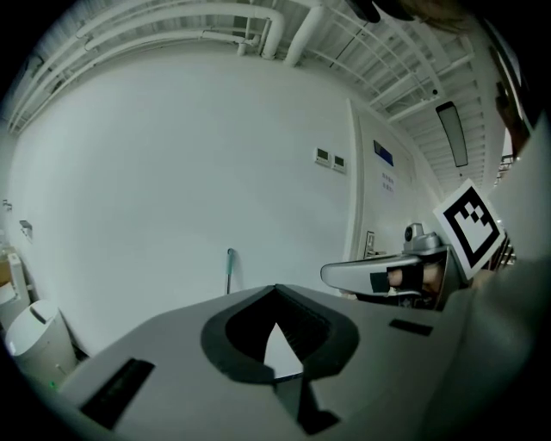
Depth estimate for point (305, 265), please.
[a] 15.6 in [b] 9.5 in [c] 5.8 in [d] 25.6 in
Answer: [d] 25.6 in
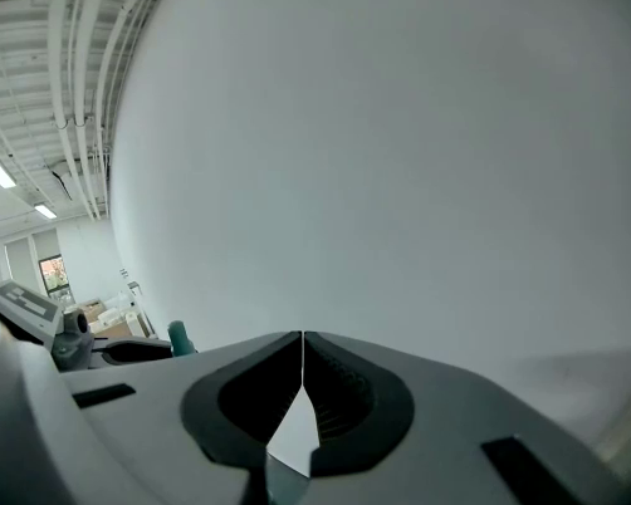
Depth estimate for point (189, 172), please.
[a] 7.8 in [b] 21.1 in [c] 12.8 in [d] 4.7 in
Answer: [c] 12.8 in
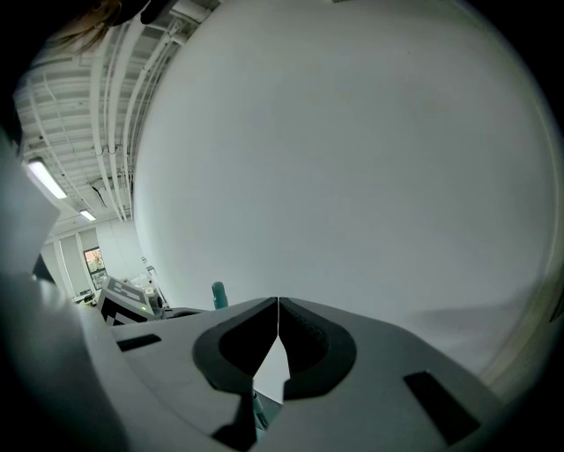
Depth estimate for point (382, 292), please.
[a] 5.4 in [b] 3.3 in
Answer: [a] 5.4 in
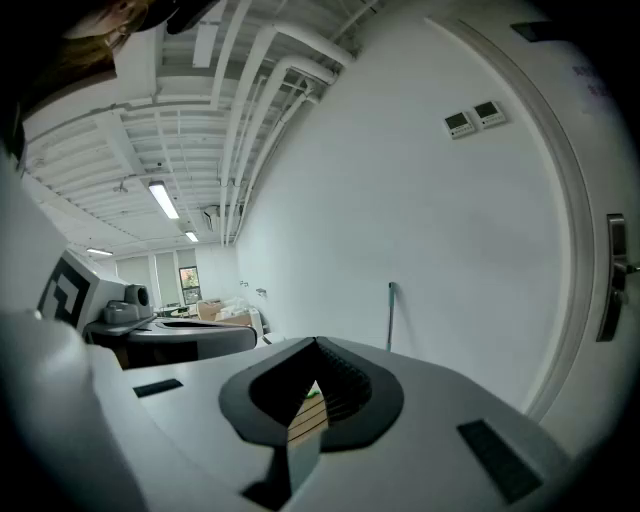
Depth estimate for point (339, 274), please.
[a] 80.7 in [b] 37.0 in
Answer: [b] 37.0 in
